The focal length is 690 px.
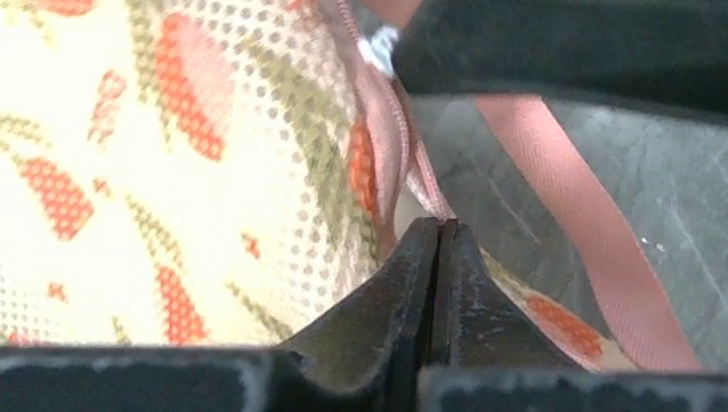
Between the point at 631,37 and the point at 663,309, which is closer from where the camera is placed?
the point at 631,37

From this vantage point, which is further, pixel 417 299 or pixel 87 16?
pixel 87 16

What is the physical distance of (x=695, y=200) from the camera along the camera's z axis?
0.795 ft

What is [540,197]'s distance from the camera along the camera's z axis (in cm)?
24.4

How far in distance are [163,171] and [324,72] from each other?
4.3cm

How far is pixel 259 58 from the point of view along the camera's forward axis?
133mm

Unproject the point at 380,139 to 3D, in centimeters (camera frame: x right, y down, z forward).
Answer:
(0.4, -1.3, 13.7)

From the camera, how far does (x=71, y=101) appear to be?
6.23 inches

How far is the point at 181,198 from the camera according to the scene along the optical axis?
0.151 metres

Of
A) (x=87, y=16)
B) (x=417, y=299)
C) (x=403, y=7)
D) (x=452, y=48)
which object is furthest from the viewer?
(x=403, y=7)

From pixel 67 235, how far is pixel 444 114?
125 millimetres

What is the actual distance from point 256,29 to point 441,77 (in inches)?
1.44

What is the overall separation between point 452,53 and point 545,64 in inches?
0.71

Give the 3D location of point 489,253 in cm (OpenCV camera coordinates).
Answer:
(4.6, 1.7, 24.8)

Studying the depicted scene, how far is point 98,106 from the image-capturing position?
0.156 meters

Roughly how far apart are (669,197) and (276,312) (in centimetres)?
16.5

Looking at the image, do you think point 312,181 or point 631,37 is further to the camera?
point 312,181

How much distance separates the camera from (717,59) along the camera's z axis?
4.13 inches

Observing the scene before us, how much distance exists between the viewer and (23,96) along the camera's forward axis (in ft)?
0.534

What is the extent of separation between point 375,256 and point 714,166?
16.5 cm

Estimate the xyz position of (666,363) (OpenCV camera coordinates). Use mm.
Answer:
(112, 59, 246)

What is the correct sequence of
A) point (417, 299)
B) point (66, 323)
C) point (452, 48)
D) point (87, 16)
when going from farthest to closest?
point (66, 323), point (87, 16), point (452, 48), point (417, 299)

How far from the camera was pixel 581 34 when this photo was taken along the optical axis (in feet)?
0.377
